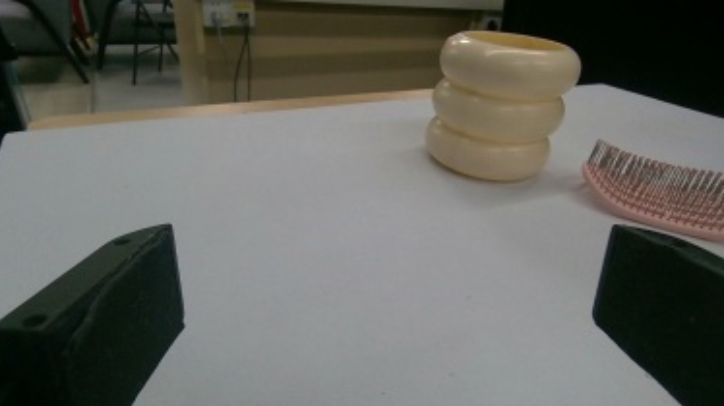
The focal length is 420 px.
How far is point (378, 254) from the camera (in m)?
0.249
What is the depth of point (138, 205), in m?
0.275
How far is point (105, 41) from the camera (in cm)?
304.6
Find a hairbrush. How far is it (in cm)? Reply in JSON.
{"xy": [686, 200], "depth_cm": 30.9}
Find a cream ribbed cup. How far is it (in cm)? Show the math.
Position in the image: (510, 72)
Endpoints: (435, 94), (562, 118)
Apparent size = √((562 − 435)² + (118 − 94)²) = 129 px
True size ≈ 9.7 cm
Distance from the camera = focal length × true size / apparent size = 420 × 9.7 / 129 = 31.6 cm
